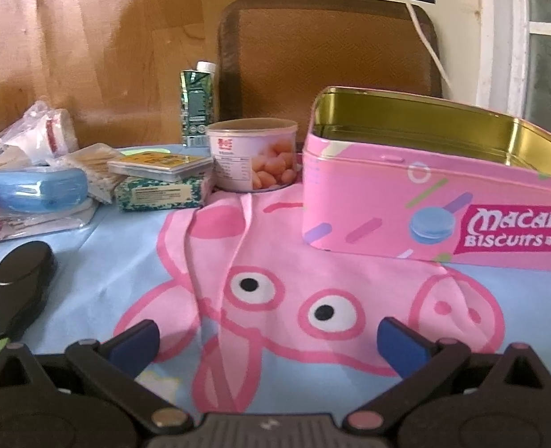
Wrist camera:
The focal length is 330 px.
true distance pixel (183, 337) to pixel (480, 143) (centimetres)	46.0
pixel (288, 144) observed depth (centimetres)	27.3
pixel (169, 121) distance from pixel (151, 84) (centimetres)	7.0
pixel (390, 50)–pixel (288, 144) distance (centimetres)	30.3
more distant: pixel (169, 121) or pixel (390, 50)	pixel (169, 121)
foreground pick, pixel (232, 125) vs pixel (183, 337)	pixel (183, 337)
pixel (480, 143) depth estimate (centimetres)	40.2
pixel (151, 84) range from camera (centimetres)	47.1
